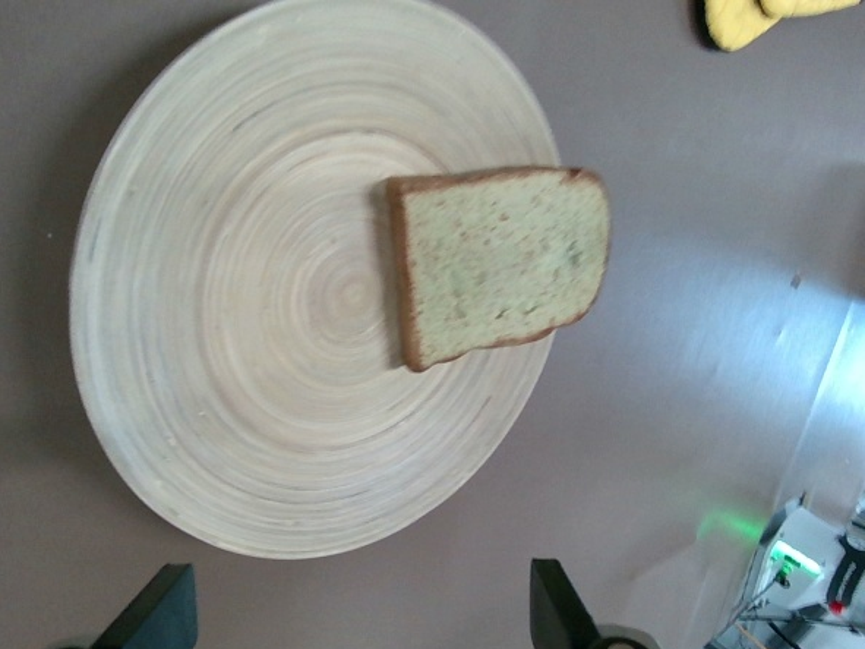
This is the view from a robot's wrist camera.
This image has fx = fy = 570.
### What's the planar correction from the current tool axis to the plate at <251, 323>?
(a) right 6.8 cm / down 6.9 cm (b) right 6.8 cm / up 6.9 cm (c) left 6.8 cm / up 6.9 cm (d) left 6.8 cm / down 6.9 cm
c

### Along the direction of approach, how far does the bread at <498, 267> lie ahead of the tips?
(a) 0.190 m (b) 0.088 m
a

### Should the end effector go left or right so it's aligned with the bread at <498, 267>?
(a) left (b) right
b

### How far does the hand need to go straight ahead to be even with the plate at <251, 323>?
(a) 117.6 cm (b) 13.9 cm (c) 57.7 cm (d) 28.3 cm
b

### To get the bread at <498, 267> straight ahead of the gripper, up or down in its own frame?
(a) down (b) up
b

